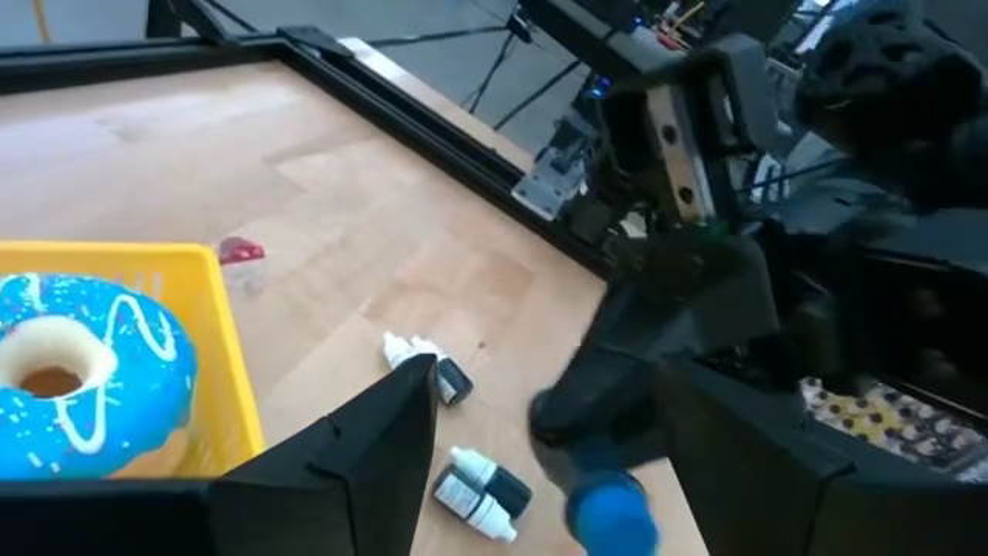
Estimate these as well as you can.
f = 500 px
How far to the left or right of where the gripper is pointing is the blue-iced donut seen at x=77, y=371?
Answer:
Left: 0.149m
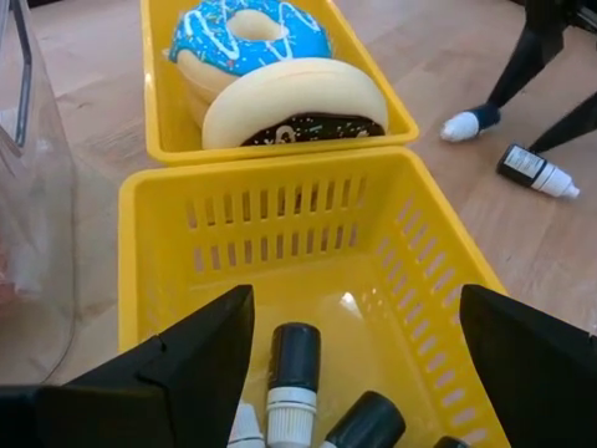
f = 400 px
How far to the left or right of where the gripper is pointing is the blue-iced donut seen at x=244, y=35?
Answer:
Left: 0.049m
